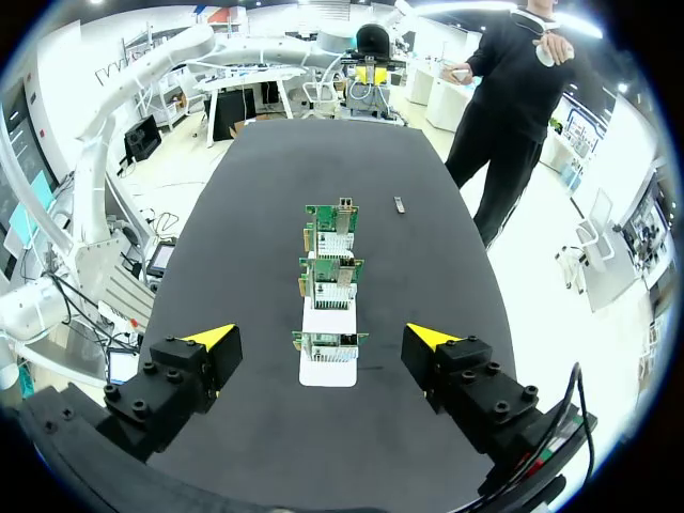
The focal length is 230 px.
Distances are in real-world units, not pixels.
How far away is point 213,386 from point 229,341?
0.03 m

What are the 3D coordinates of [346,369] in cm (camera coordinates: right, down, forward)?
(2.5, 17.1, 28.9)

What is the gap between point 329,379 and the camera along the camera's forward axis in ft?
0.92

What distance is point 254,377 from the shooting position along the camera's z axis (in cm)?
27.7

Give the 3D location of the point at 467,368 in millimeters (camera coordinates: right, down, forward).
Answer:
(48, 42, 60)

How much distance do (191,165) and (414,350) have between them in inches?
99.32

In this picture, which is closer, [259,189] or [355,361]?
[355,361]

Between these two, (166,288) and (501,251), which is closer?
(166,288)

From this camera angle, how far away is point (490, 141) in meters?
0.71

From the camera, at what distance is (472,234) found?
1.430 ft

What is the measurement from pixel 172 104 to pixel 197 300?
158.99 inches

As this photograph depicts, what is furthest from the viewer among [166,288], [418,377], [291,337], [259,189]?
[259,189]

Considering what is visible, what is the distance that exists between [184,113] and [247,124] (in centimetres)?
358.0

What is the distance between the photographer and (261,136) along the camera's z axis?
0.67m

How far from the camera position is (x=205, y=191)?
1.664ft

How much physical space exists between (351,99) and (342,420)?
2.69 m

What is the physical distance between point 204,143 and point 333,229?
270.3 centimetres

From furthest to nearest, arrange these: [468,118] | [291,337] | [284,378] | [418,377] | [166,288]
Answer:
[468,118] > [166,288] > [291,337] > [284,378] > [418,377]

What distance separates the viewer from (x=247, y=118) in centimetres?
209.7

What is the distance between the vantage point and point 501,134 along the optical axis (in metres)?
0.63

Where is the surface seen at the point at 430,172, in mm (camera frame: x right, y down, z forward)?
(282, -214, 562)

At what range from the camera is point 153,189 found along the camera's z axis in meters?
1.74

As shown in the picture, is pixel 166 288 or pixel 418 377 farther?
pixel 166 288
